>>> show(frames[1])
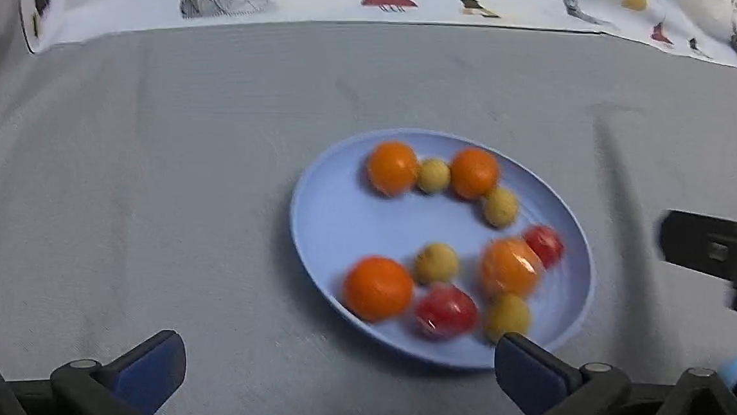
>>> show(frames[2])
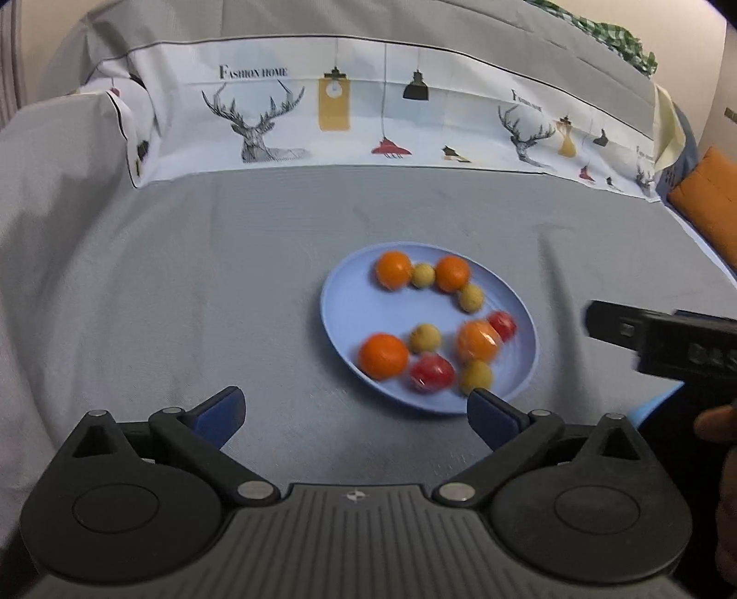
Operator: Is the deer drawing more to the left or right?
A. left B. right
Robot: A.
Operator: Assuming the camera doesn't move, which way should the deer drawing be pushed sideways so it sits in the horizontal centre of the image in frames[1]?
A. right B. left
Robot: A.
